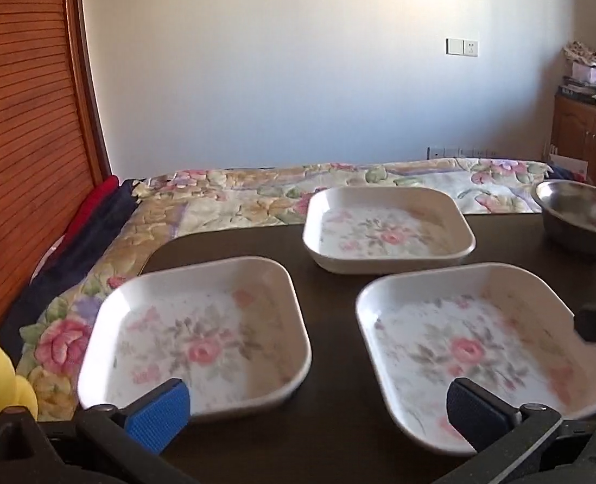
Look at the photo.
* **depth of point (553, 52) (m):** 1.7
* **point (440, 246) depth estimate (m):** 0.3
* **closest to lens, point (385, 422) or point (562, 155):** point (385, 422)
